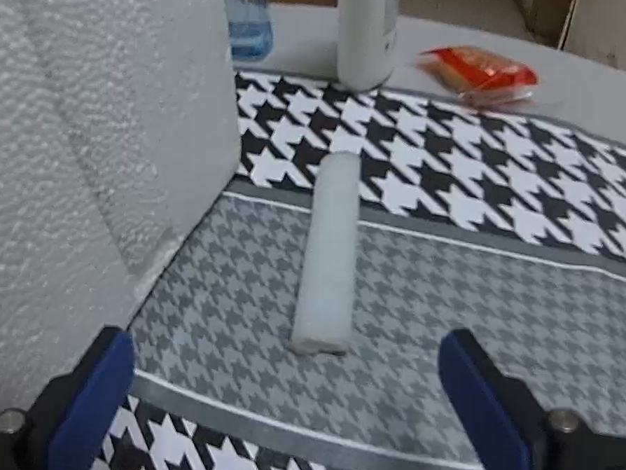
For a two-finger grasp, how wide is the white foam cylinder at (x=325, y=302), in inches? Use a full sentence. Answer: The span of the white foam cylinder at (x=325, y=302) from edge to edge is 0.8 inches.
